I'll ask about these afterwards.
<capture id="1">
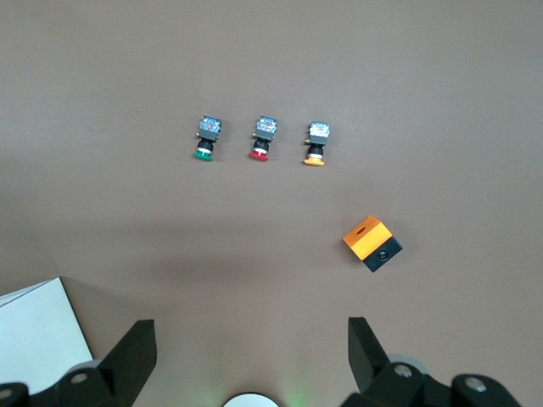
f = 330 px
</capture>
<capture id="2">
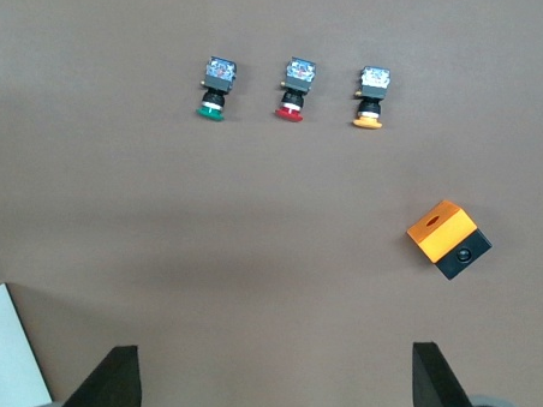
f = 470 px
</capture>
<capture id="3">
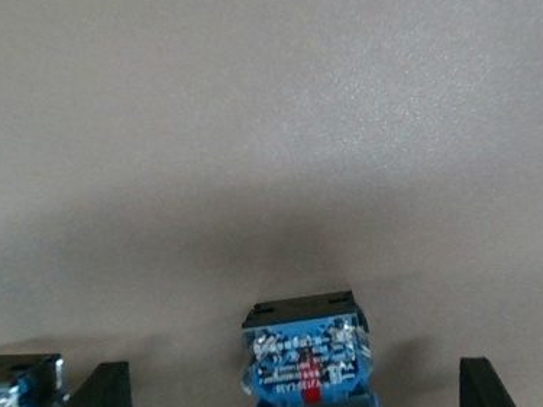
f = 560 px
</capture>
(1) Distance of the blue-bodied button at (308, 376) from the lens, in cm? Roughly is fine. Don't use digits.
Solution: Sixteen centimetres
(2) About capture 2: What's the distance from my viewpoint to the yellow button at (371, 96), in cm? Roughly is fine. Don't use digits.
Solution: Sixty centimetres
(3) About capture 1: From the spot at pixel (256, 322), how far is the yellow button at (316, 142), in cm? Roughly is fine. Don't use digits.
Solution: Thirty-nine centimetres
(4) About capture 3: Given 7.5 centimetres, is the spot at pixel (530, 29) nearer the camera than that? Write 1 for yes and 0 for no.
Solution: 0
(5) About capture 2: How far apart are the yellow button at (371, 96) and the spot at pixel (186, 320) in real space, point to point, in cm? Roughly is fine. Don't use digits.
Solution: Forty-two centimetres
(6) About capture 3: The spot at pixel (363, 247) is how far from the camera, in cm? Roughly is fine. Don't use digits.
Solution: Eighteen centimetres
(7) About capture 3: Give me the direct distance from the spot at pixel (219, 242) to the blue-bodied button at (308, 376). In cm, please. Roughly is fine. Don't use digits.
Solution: Five centimetres
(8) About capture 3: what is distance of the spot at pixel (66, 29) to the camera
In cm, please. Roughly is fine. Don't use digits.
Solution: Nineteen centimetres
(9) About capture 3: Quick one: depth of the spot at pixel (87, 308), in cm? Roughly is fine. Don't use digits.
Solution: Nineteen centimetres
